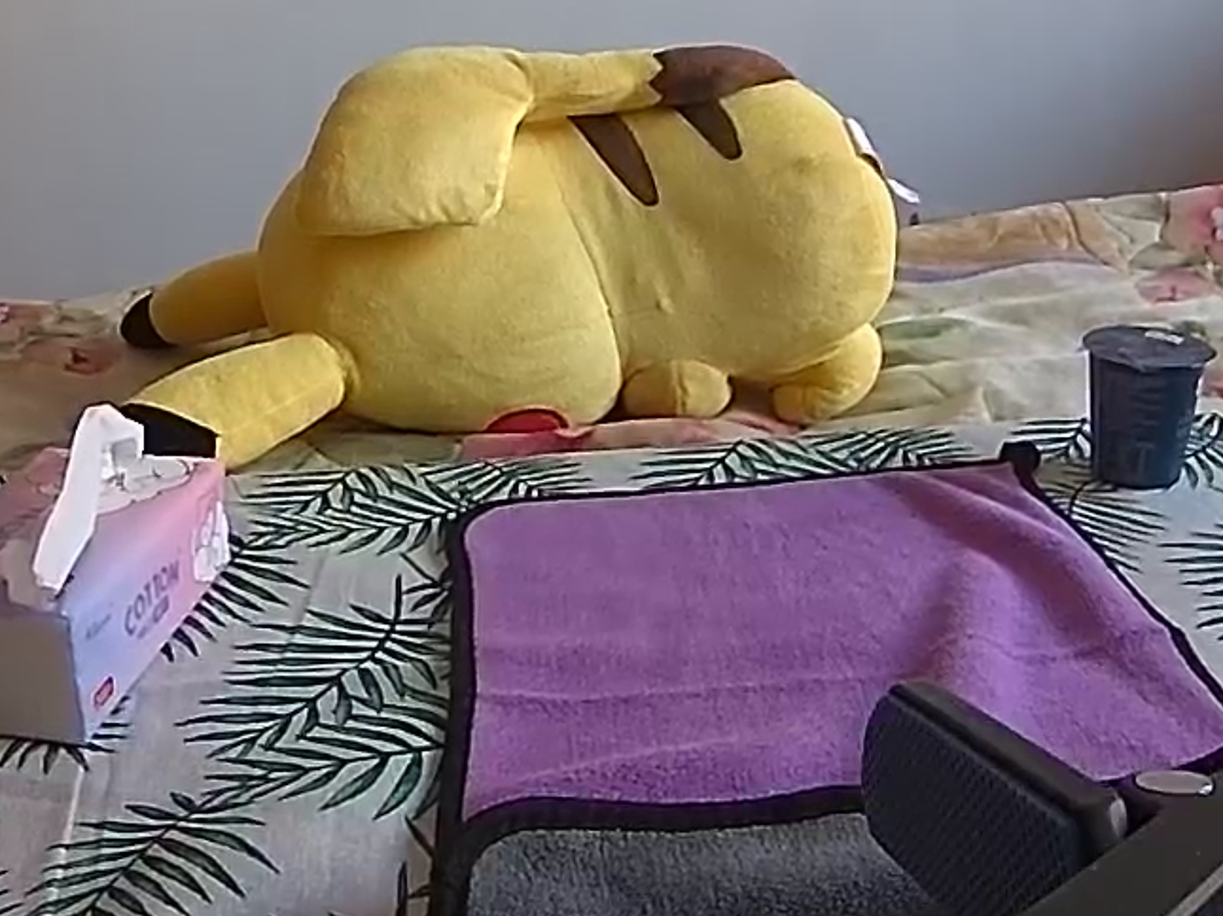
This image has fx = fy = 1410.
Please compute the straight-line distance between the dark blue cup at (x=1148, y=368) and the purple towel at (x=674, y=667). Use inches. My estimate is 11.1 in.
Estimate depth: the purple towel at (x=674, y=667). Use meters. 0.490 m from the camera.
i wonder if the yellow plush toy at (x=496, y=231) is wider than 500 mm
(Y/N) N.
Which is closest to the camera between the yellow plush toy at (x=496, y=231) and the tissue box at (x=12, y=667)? The tissue box, by the look of it.
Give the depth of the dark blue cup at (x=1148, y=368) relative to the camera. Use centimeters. Maybe 58.7 cm.
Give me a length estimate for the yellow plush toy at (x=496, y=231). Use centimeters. My estimate is 44.7 cm.
